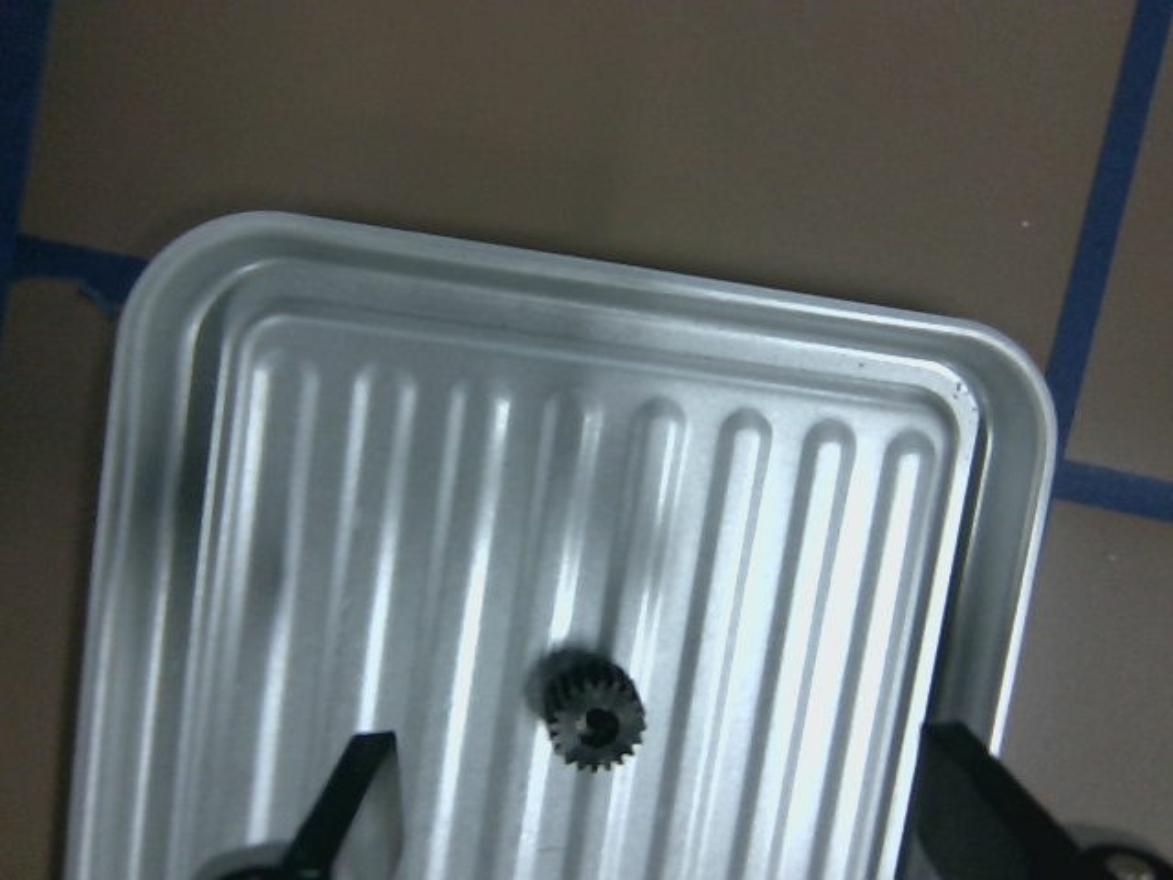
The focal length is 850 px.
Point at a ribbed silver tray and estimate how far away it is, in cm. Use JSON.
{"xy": [605, 296], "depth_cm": 18.2}
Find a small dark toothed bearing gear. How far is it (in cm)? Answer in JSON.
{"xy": [591, 708], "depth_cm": 18.5}
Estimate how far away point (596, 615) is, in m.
0.194
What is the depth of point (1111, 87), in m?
0.200
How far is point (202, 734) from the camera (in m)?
0.184
